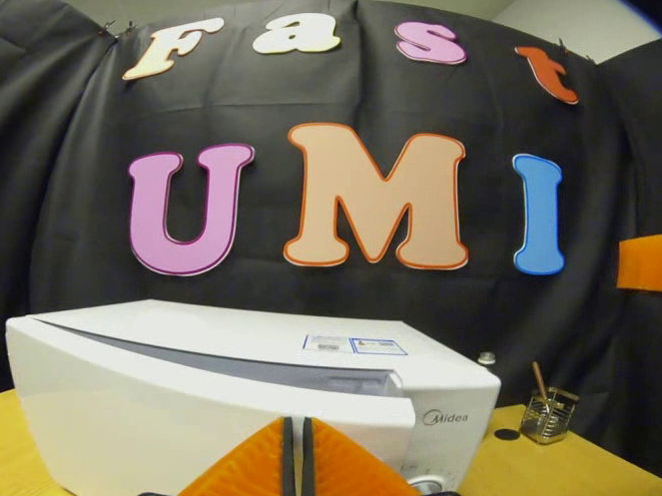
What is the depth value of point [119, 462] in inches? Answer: I'd say 4.7 inches.
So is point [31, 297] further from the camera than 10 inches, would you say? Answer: yep
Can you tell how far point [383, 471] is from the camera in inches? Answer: It's roughly 3.4 inches from the lens.
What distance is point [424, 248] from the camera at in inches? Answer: The depth is 21.7 inches.
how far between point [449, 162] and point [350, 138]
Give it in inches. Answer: Roughly 7.6 inches.
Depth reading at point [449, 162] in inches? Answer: About 22.3 inches.
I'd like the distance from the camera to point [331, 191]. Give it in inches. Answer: 21.7 inches, roughly.
